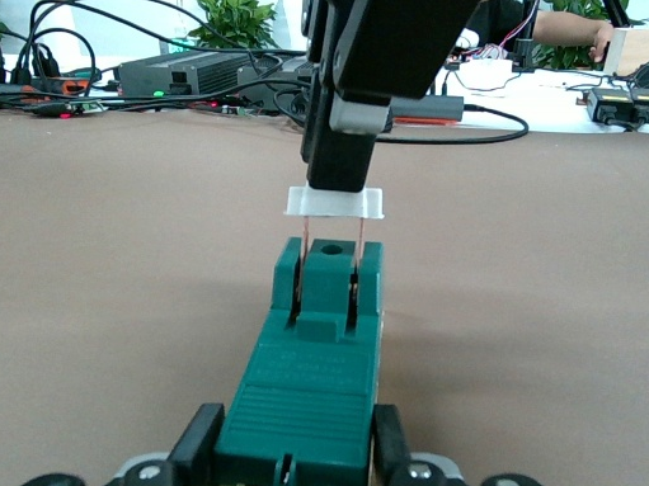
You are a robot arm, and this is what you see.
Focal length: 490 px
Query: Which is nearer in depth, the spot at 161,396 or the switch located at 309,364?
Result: The switch located at 309,364.
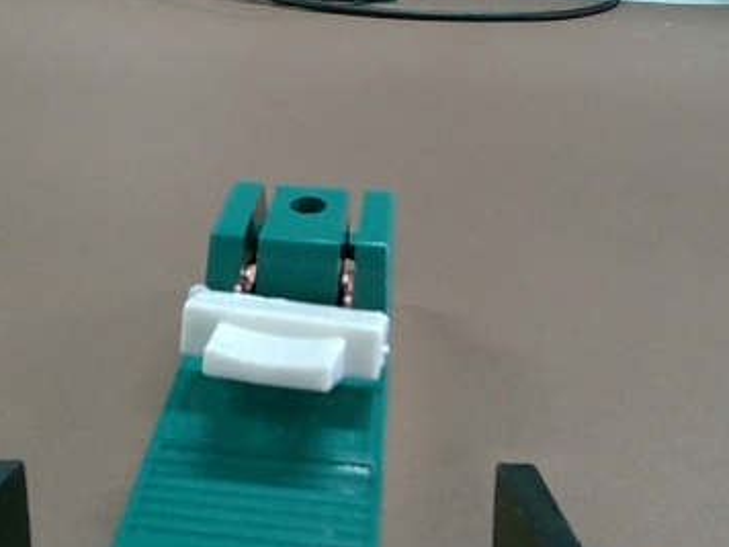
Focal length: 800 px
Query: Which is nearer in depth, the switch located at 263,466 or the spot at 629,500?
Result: The switch located at 263,466.
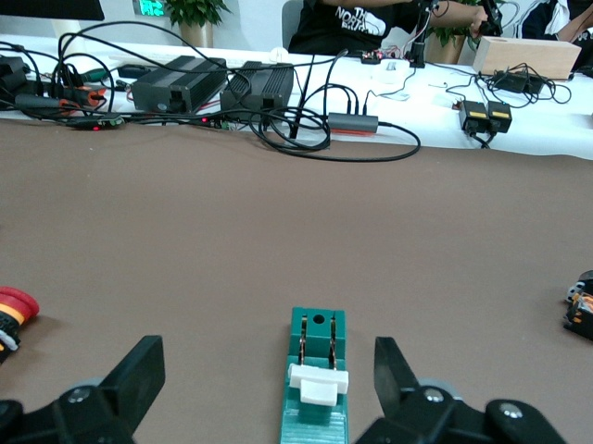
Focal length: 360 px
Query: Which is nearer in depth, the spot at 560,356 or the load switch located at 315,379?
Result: The load switch located at 315,379.
